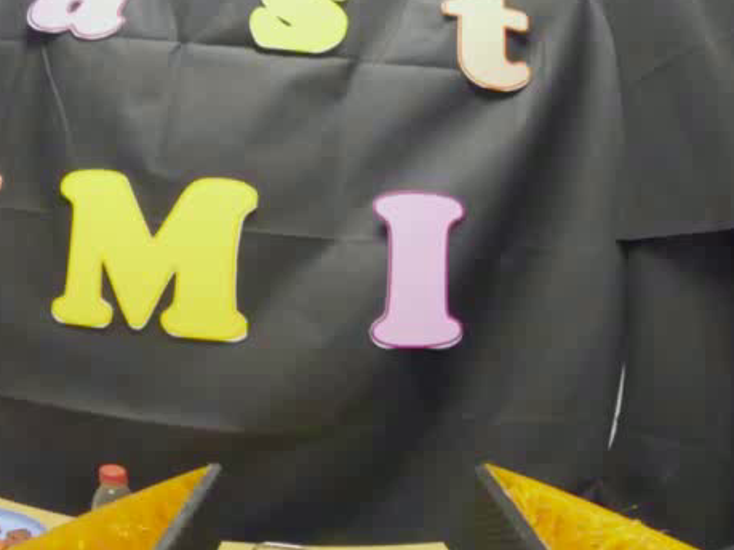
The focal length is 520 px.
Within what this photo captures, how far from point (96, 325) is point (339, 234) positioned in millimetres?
470

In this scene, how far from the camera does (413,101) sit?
0.909m

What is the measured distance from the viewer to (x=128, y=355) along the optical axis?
32.06 inches

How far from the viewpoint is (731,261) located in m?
0.671

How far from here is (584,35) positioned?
948mm

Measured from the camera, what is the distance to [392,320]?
88.1 cm

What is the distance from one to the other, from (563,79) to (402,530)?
108.1 centimetres

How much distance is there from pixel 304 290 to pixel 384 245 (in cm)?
16.4

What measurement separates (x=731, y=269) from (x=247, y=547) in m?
0.924

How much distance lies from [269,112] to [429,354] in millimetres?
570

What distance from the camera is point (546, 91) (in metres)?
0.925

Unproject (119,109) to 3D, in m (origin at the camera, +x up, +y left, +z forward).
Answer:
(0.339, 0.453, 0.815)

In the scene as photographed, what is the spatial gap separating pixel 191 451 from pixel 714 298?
36.43 inches

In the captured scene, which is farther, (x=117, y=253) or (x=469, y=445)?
(x=469, y=445)

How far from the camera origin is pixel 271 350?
0.854 metres

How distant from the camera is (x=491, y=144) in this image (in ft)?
2.999

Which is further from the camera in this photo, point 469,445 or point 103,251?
point 469,445

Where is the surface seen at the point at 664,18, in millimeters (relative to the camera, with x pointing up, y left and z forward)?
(591, -618, 796)

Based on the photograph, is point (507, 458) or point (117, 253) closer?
point (117, 253)

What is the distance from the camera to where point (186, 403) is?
821 millimetres

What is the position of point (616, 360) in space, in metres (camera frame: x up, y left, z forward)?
(-0.194, -0.475, 0.892)
